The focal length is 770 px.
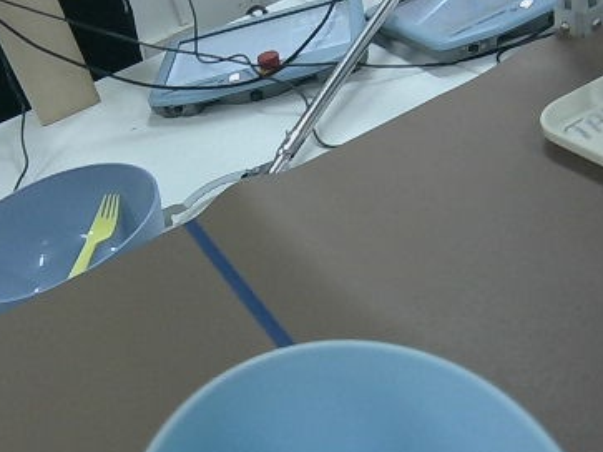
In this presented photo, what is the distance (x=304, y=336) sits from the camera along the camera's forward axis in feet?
1.49

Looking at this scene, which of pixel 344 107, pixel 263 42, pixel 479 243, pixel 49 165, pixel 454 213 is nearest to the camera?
pixel 479 243

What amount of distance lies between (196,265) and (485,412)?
37.4cm

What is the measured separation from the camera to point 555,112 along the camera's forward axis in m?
0.56

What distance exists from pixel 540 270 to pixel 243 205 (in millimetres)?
233

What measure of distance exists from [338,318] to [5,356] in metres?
0.23

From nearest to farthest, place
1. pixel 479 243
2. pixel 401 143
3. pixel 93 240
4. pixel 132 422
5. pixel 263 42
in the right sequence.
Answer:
1. pixel 132 422
2. pixel 479 243
3. pixel 401 143
4. pixel 93 240
5. pixel 263 42

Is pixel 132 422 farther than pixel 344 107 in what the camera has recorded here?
No

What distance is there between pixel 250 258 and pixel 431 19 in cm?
56.9

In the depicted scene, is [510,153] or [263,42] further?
[263,42]

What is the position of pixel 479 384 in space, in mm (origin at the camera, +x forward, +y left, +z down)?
(190, -44, 39)

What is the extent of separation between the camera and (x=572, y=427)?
1.175ft

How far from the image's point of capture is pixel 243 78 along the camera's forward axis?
3.194ft

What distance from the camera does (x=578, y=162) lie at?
52.8cm

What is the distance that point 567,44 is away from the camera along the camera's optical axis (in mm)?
662

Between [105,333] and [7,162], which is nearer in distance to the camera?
[105,333]

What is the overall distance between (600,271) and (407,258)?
0.11 metres

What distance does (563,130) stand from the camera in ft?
1.82

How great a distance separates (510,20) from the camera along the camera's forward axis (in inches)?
35.76

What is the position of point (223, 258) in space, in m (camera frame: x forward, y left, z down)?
(0.541, 0.055, 0.023)

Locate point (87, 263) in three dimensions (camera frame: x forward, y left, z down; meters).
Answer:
(0.697, 0.194, 0.034)

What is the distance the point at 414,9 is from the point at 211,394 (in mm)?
906

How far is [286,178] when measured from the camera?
605mm
